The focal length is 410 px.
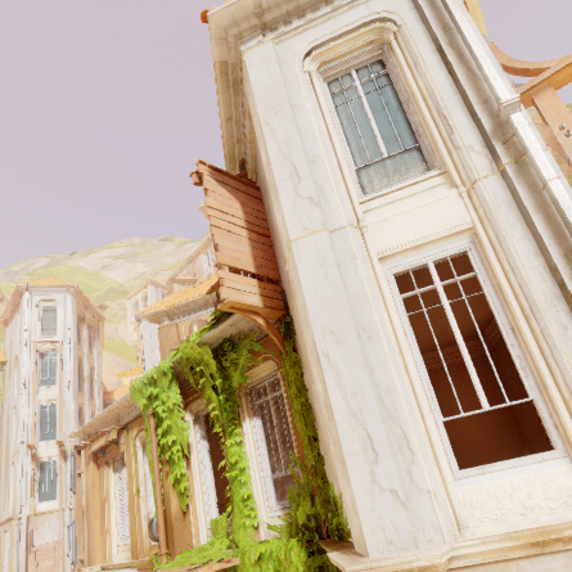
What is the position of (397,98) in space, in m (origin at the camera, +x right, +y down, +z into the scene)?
(1.73, -2.86, 6.83)

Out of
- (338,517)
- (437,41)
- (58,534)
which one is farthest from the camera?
(58,534)

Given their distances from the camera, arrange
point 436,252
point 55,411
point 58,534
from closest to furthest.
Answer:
1. point 436,252
2. point 58,534
3. point 55,411

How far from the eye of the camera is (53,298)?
31.3 m

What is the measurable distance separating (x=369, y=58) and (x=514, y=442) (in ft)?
32.0

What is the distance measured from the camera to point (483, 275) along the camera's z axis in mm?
5080

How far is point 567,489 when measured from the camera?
3.92m

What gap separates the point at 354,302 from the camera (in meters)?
5.14

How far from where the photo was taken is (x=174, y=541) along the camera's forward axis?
8.95 metres

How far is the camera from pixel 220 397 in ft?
29.4

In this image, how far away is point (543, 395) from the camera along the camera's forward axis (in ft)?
14.3

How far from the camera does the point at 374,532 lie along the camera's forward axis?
3.92m

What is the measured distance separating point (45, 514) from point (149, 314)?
18.2 metres

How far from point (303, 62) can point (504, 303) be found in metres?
5.03

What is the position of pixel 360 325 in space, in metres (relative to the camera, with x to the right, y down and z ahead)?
(0.90, 0.51, 4.99)

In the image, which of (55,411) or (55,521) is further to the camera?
(55,411)

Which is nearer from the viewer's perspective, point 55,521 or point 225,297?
point 225,297

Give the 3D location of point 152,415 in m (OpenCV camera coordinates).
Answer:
(-3.49, 3.41, 10.32)

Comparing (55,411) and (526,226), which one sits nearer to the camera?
(526,226)

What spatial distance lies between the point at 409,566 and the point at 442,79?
20.0 feet

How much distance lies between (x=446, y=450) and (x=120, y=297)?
6606cm

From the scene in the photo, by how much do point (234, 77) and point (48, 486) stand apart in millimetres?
27837

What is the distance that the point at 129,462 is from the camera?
1200 cm
